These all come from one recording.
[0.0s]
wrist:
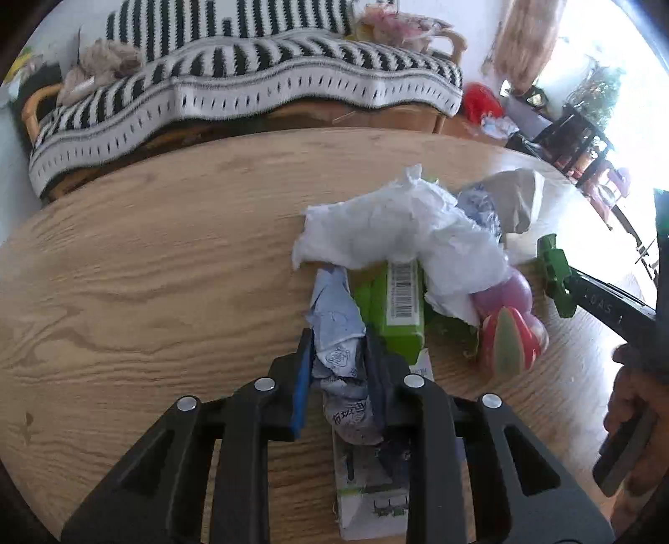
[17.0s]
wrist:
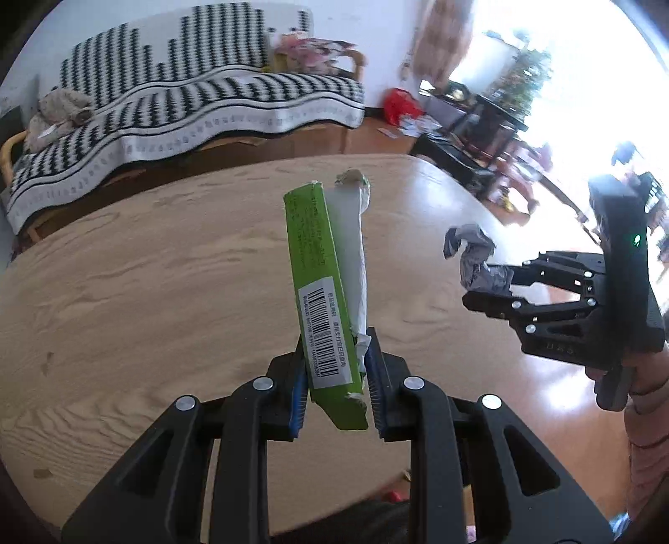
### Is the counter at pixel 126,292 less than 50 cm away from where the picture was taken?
Yes

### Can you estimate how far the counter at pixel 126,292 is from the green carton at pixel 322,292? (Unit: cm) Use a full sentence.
Measured in 3D, the distance from the green carton at pixel 322,292 to the counter at pixel 126,292 is 31.1 cm.

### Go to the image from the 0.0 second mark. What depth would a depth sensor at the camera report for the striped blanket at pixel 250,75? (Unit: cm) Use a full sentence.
The z-distance from the camera to the striped blanket at pixel 250,75 is 52.7 cm.

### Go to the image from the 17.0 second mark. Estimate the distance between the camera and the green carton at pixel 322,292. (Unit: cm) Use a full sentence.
The green carton at pixel 322,292 sits 10.4 cm from the camera.

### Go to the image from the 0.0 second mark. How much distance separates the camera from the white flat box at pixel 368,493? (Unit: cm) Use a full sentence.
Looking through the camera, the white flat box at pixel 368,493 is about 8.5 cm away.

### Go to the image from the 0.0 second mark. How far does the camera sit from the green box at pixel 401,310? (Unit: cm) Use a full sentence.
Seen from the camera, the green box at pixel 401,310 lies at a depth of 12.9 cm.

